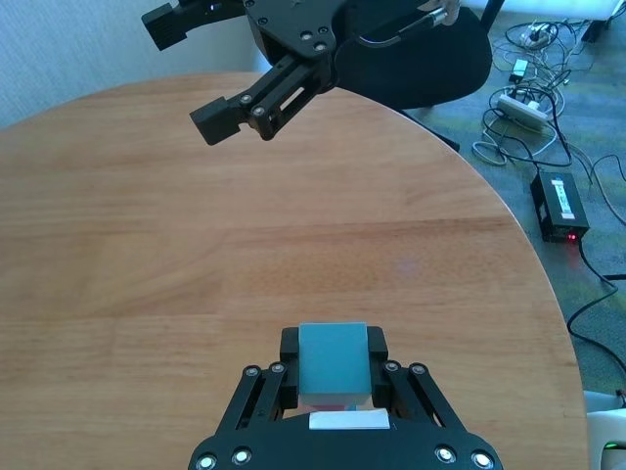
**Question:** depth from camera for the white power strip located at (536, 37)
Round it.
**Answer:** approximately 1.81 meters

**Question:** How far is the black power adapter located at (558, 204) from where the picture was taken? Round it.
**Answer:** approximately 1.17 meters

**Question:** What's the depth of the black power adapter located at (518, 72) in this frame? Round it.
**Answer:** approximately 1.63 meters

